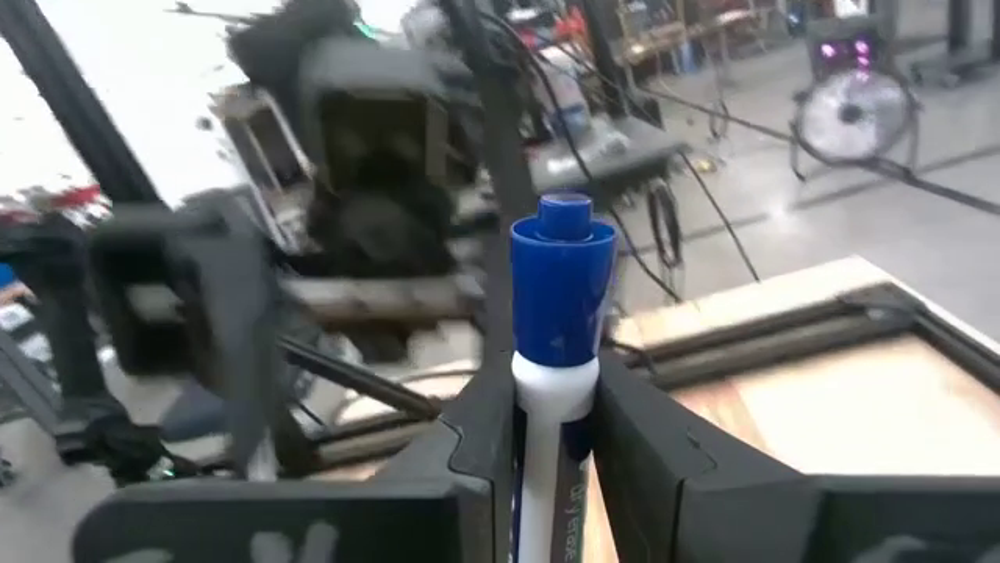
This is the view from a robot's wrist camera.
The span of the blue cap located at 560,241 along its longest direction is 29 mm.
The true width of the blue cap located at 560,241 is 16 mm.
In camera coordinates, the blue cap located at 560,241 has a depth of 81 mm.
